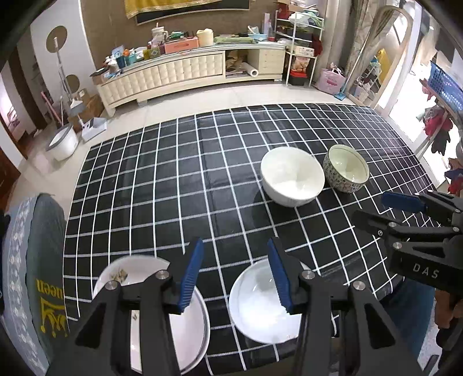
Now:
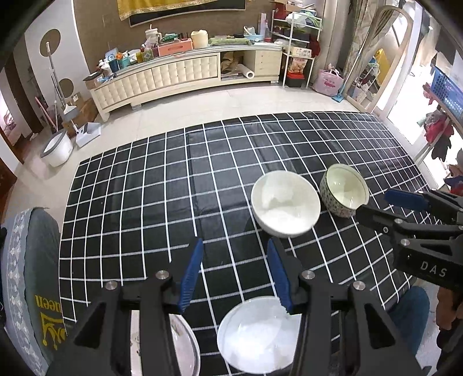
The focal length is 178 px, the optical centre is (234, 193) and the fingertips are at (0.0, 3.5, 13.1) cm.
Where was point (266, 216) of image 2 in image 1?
[275, 185]
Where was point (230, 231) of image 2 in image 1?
[240, 202]
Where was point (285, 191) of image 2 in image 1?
[292, 165]
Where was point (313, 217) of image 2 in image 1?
[318, 187]
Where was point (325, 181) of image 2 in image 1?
[328, 158]
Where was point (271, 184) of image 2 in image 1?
[278, 159]
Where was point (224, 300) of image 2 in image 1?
[235, 268]
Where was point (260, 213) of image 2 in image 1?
[269, 183]
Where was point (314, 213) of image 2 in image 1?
[319, 184]
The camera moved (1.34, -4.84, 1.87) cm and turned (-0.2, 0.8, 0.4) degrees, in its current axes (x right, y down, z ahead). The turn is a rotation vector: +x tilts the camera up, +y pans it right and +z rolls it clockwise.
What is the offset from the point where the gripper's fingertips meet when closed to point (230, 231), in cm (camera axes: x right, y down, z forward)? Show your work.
In image 1: (240, 202)
Lens distortion: small
With the camera's turn undone = (240, 202) rotated by (0.2, -0.8, -0.4) degrees = (238, 201)
Parallax in y = 201 − 231 = -30 px
Pixels from centre = 201 − 193 = 8 px
Depth = (focal length × move down − pixels from centre × move ahead) ÷ parallax = (178 × (-4.84) − 8 × 1.87) ÷ (-30) = (-861.52 − 14.96) ÷ (-30) = -876.48 ÷ (-30) = 29.2 cm
Right of the camera = (x − centre x) × depth ÷ focal length = (230 − 234) × 29.2 ÷ 178 = -0.7 cm
Down from the camera = (y − centre y) × depth ÷ focal length = (231 − 193) × 29.2 ÷ 178 = 6.2 cm
From the fingertips = (right, down, depth) − fingertips = (-0.7, 6.2, 29.2) − (0.0, 3.5, 13.1) = (-0.7, 2.7, 16.1) cm
Would closing now pinch that exact spot? no
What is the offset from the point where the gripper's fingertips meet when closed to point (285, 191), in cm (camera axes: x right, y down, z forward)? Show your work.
In image 1: (292, 165)
Lens distortion: small
With the camera's turn undone = (292, 165) rotated by (0.2, -0.8, -0.4) degrees = (289, 164)
Parallax in y = 164 − 191 = -27 px
Pixels from centre = 164 − 193 = -29 px
Depth = (focal length × move down − pixels from centre × move ahead) ÷ parallax = (178 × (-4.84) − (-29) × 1.87) ÷ (-27) = (-861.52 − (-54.23)) ÷ (-27) = -807.29 ÷ (-27) = 29.9 cm
Right of the camera ≈ 8.9 cm
Down from the camera ≈ -0.4 cm
From the fingertips = (right, down, depth) − fingertips = (8.9, -0.4, 29.9) − (0.0, 3.5, 13.1) = (8.9, -3.9, 16.8) cm
Would closing now pinch that exact spot? no
